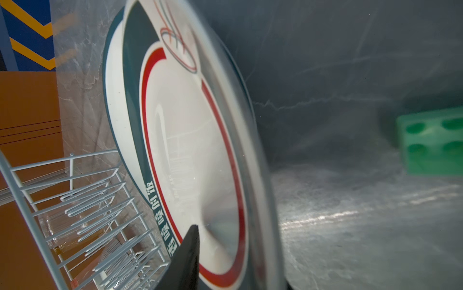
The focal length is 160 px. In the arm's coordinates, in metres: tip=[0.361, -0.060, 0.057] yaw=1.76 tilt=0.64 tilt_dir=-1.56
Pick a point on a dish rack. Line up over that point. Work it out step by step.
Dish rack: pixel (140, 266)
Where the gripper would land: (257, 191)
Error right in the picture ≈ -0.232 m
Error up in the picture ≈ -0.264 m
Picture right, in the arm's axes = (cos(yaw), sin(yaw)) = (cos(1.76), sin(1.76)) = (-0.188, 0.982)
Picture up, in the arm's axes = (-sin(yaw), cos(yaw)) = (-0.982, -0.188)
Move = error right × picture right + error up × picture up = -0.232 × (-0.188, 0.982) + (-0.264) × (-0.982, -0.188) = (0.303, -0.178) m
Target = tip + move = (0.361, -0.060) + (0.303, -0.178) = (0.664, -0.238) m
Length of the move = √(0.303² + (-0.178)²) = 0.351 m
Lined up to begin with (within 0.02 m)? 0.351 ≥ 0.02, so no
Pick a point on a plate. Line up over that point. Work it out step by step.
Plate: pixel (156, 127)
Where the gripper would land: (257, 191)
Error right in the picture ≈ -0.085 m
Error up in the picture ≈ 0.041 m
Picture right, in the arm's axes = (cos(yaw), sin(yaw)) = (cos(1.76), sin(1.76)) = (-0.188, 0.982)
Picture up, in the arm's axes = (-sin(yaw), cos(yaw)) = (-0.982, -0.188)
Move = error right × picture right + error up × picture up = -0.085 × (-0.188, 0.982) + 0.041 × (-0.982, -0.188) = (-0.024, -0.091) m
Target = tip + move = (0.361, -0.060) + (-0.024, -0.091) = (0.337, -0.151) m
Length of the move = √((-0.024)² + (-0.091)²) = 0.094 m
Lined up to begin with (within 0.02 m)? 0.094 ≥ 0.02, so no
